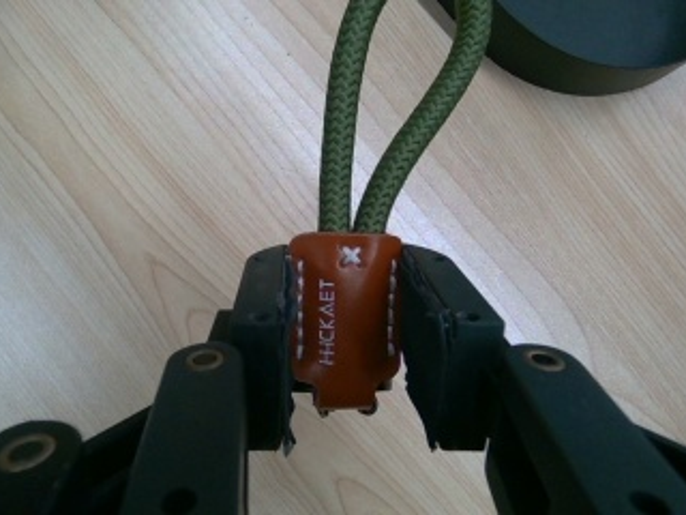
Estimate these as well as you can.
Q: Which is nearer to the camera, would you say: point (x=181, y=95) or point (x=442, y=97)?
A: point (x=442, y=97)
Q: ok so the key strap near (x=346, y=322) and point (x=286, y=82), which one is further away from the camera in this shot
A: point (x=286, y=82)
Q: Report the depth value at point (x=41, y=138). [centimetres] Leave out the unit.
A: 20.2
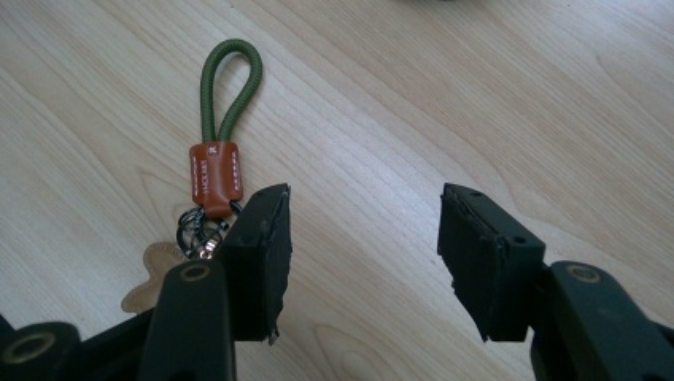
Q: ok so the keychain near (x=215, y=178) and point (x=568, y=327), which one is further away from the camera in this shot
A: keychain near (x=215, y=178)
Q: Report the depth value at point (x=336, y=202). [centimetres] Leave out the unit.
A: 19.1
